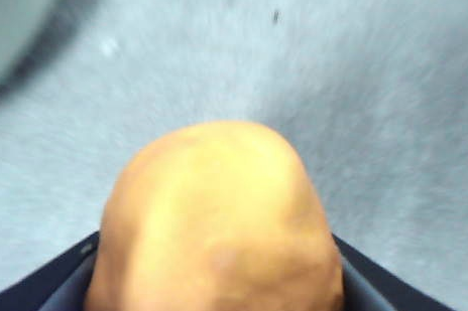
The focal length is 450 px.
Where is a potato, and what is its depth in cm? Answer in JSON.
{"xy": [214, 259], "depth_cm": 8.4}
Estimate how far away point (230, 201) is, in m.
0.090
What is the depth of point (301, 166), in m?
0.103
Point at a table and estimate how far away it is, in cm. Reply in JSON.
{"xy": [384, 67], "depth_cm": 22.6}
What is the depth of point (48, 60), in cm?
24.1
